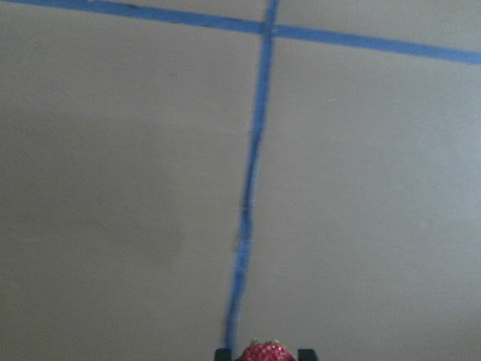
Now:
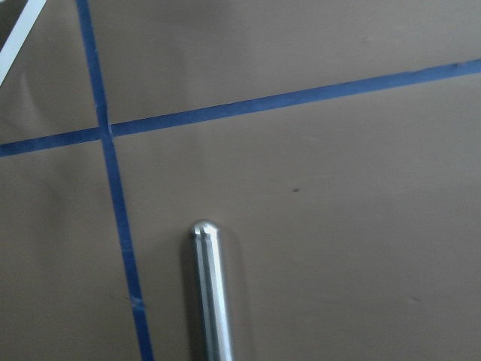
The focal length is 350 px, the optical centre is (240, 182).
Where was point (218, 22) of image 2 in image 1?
out of view
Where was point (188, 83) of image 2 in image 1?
out of view
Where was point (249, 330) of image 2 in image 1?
out of view
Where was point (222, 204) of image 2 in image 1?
out of view
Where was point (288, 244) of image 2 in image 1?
out of view
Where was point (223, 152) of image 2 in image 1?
out of view
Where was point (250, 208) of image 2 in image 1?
out of view
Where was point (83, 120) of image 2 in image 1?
out of view
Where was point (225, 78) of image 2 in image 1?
out of view
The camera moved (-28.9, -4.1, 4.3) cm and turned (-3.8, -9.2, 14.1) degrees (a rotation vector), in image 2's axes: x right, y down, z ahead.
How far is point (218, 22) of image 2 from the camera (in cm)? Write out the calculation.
Match in image 1: out of view, so can't triangulate
Depth ≈ 23.5 cm
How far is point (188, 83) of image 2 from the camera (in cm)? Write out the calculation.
Match in image 1: out of view, so can't triangulate
Depth ≈ 23.6 cm
